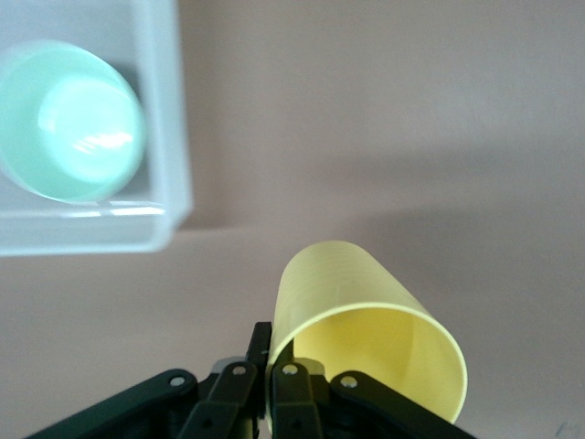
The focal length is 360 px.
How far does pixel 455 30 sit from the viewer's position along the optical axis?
0.309 m

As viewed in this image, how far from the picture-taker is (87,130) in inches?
12.52

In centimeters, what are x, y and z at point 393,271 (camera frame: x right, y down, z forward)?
(9.7, 4.7, 35.1)

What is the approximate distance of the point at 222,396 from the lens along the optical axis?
0.332 feet

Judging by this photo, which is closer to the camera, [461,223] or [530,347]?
[461,223]

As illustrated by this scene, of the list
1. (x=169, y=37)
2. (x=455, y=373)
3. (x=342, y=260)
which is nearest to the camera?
(x=455, y=373)

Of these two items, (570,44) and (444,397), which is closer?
(444,397)

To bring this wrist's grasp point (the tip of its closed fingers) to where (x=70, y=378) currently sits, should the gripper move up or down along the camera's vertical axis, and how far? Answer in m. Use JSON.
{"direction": "down", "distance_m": 0.098}

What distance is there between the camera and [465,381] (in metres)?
0.129

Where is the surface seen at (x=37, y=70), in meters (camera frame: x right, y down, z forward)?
(-0.221, -0.131, 0.301)

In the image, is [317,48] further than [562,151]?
No

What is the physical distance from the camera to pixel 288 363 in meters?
0.123

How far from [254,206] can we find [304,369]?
0.229 meters

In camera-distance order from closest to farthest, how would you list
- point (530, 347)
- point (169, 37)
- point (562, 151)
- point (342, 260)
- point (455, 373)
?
point (455, 373) < point (342, 260) < point (169, 37) < point (562, 151) < point (530, 347)

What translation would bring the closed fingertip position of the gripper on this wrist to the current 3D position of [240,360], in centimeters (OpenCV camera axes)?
(-0.9, -1.4, -4.0)

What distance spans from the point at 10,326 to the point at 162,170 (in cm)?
22.4

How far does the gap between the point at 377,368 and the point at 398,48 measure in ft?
0.880

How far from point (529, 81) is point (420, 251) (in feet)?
0.601

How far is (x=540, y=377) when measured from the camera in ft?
1.247

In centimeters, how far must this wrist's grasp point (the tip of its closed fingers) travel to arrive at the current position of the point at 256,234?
18.5

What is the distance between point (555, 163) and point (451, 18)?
167 mm

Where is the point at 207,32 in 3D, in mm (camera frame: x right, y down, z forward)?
(-76, -165, 304)

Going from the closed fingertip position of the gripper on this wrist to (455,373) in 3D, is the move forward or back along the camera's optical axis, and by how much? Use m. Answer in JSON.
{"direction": "back", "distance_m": 0.031}

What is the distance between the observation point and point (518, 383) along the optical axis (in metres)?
0.381

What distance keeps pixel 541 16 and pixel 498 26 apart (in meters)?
0.038

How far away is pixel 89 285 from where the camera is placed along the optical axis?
0.346 metres

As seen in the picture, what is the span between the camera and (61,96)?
1.024ft
